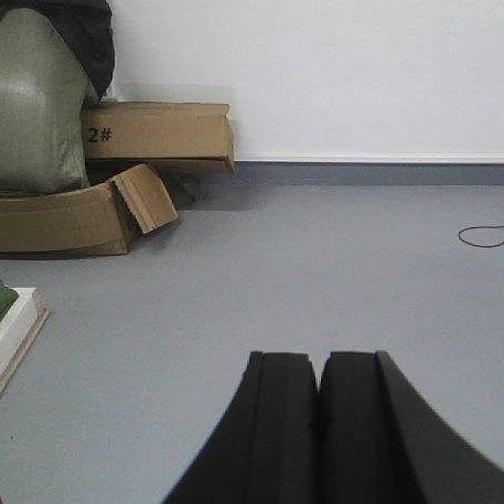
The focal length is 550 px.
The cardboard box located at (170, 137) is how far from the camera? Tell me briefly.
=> The distance between the lens and the cardboard box located at (170, 137) is 1954mm.
